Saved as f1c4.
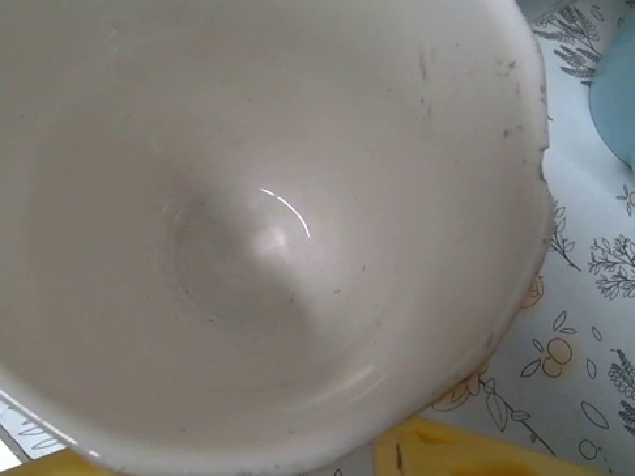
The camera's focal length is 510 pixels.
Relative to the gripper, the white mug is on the left.
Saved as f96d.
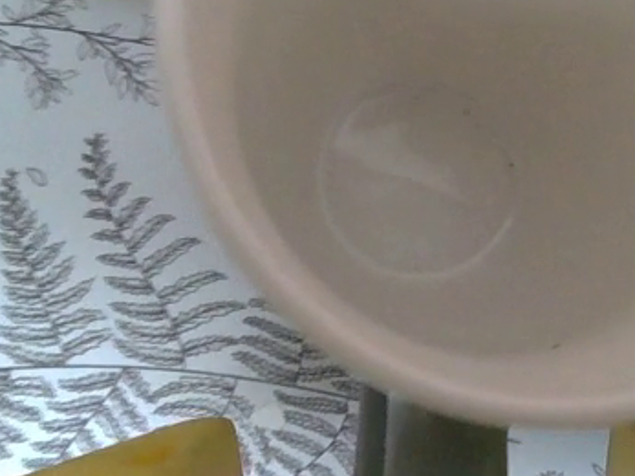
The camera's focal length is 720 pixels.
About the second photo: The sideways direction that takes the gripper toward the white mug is right.
